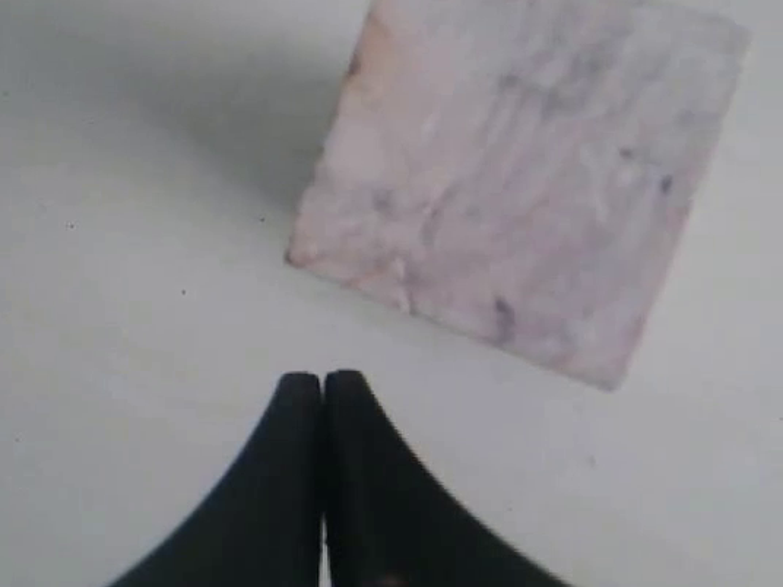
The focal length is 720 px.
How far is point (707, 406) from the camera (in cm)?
27.0
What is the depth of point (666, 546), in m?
0.27
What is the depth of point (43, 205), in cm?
36.4
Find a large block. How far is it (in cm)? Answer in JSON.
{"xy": [528, 123], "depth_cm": 7.6}
